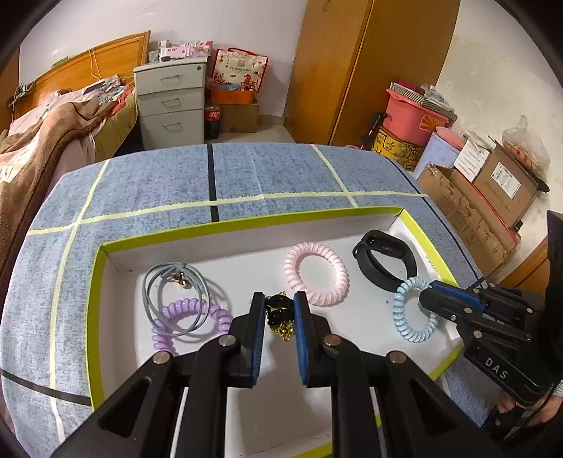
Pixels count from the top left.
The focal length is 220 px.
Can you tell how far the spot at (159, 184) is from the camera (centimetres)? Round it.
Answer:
20 centimetres
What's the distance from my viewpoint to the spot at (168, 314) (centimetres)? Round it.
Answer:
12 centimetres
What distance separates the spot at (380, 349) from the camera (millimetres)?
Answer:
134 millimetres
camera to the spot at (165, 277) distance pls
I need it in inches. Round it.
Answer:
6 inches
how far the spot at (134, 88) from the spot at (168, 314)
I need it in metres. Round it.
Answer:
1.34 metres
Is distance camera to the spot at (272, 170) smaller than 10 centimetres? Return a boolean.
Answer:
False
